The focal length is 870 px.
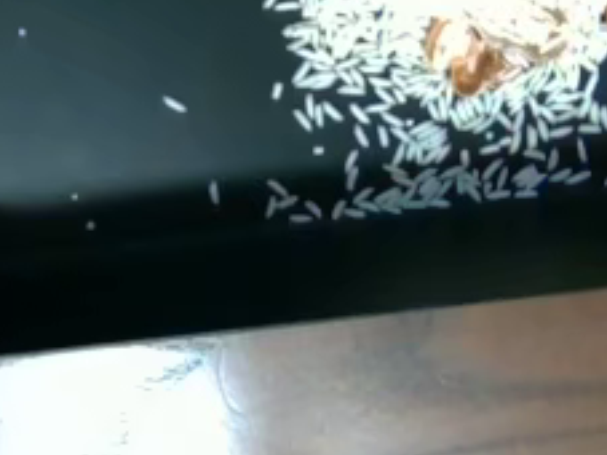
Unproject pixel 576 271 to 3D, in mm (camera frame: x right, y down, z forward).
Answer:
(65, 11, 218)

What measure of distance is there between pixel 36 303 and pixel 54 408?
4.8cm

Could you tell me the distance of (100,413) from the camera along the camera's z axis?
253 millimetres

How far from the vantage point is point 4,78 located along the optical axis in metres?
0.215

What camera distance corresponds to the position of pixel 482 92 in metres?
0.231

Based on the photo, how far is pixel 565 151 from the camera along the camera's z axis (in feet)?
0.789

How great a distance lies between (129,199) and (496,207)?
3.88 inches

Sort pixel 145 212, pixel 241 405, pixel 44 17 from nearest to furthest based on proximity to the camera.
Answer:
pixel 44 17, pixel 145 212, pixel 241 405

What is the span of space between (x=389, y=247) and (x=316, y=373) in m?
0.049

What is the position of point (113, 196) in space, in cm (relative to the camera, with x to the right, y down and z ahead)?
(-5.1, -0.8, 22.9)

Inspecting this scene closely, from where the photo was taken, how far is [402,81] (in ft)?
0.749

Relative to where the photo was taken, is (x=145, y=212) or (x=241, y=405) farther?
(x=241, y=405)

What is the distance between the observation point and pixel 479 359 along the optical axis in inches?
10.33

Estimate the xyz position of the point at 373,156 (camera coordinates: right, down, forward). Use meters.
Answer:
(0.018, -0.019, 0.235)

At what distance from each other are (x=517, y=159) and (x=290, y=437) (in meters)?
0.104

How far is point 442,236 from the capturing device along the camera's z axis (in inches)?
9.24

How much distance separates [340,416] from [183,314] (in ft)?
0.248

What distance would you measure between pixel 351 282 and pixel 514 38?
7.4 cm

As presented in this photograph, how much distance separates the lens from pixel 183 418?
0.257m

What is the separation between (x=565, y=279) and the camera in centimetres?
21.5

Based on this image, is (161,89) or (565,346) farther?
(565,346)

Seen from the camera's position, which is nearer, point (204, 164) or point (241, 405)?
point (204, 164)

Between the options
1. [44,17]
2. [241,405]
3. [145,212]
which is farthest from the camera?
[241,405]
